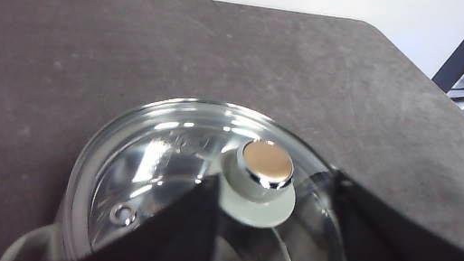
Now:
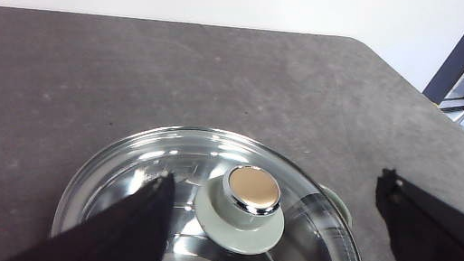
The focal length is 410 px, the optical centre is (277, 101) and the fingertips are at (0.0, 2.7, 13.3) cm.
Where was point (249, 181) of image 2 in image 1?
[263, 154]
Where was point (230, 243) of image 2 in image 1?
[241, 215]
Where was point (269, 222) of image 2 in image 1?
[280, 197]
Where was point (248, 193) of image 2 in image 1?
[262, 166]
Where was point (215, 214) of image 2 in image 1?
[228, 186]
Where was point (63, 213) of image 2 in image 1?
[77, 178]
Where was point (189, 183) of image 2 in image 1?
[200, 158]
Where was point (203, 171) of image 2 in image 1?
[214, 145]
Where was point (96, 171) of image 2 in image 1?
[110, 138]
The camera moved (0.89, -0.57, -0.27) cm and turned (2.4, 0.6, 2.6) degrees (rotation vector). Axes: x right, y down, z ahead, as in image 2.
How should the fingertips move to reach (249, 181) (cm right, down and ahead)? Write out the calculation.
In image 1: (263, 154)
Lens distortion: small
With the camera's turn undone = (263, 154) rotated by (-2.4, -0.6, -2.6) degrees = (261, 172)
Parallax in x = 261 − 249 = 12 px
Pixels from centre = 261 − 277 = -16 px
Depth = (focal length × move right − pixels from centre × move ahead) / parallax = (410 × 0.89 − (-16) × (-0.27)) / 12 = (364.9 − 4.32) / 12 = 360.58 / 12 = 30.0 cm
Right of the camera = (x − centre x) × depth / focal length = (249 − 277) × 30.0 / 410 = -2.0 cm
Down from the camera = (y − centre y) × depth / focal length = (181 − 101) × 30.0 / 410 = 5.9 cm
Offset = (right, down, depth) − fingertips = (-2.0, 5.9, 30.0) − (0.0, 2.7, 13.3) = (-2.0, 3.2, 16.7) cm
Is that point where the fingertips would close? no
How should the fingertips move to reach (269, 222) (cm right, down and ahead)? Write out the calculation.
In image 1: (280, 197)
Lens distortion: small
With the camera's turn undone = (280, 197) rotated by (-2.4, -0.6, -2.6) degrees = (281, 215)
Parallax in x = 281 − 269 = 12 px
Pixels from centre = 281 − 277 = 4 px
Depth = (focal length × move right − pixels from centre × move ahead) / parallax = (410 × 0.89 − 4 × (-0.27)) / 12 = (364.9 − (-1.08)) / 12 = 365.98 / 12 = 30.5 cm
Right of the camera = (x − centre x) × depth / focal length = (269 − 277) × 30.5 / 410 = -0.6 cm
Down from the camera = (y − centre y) × depth / focal length = (222 − 101) × 30.5 / 410 = 9.0 cm
Offset = (right, down, depth) − fingertips = (-0.6, 9.0, 30.5) − (0.0, 2.7, 13.3) = (-0.6, 6.3, 17.2) cm
Is that point where the fingertips would close? no
